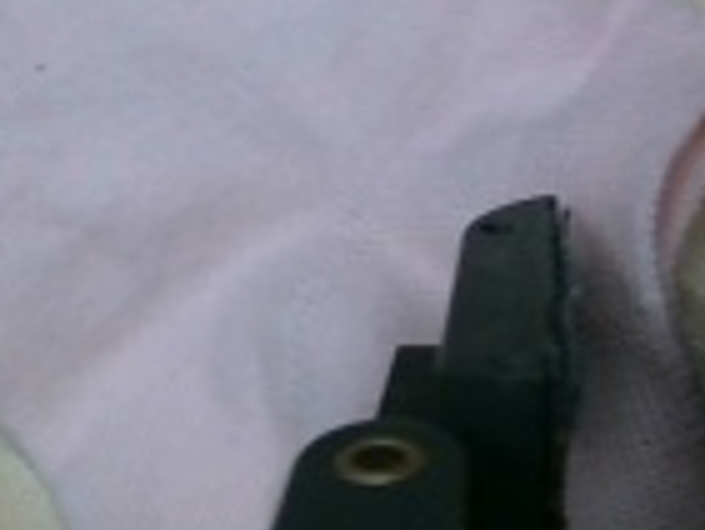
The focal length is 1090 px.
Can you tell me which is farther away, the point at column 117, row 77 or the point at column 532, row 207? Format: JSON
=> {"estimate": "point at column 117, row 77"}
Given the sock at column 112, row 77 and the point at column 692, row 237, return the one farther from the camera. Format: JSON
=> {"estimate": "sock at column 112, row 77"}
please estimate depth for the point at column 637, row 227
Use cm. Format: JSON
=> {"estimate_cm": 9.3}
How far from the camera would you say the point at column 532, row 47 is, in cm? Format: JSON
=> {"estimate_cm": 10.7}
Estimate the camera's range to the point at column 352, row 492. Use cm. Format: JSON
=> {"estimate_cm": 6.7}
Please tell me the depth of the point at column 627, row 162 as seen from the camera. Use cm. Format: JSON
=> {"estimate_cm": 9.5}
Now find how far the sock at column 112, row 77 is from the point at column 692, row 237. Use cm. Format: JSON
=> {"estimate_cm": 6.6}
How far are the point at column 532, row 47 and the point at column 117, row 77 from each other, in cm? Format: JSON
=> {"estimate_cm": 4.6}
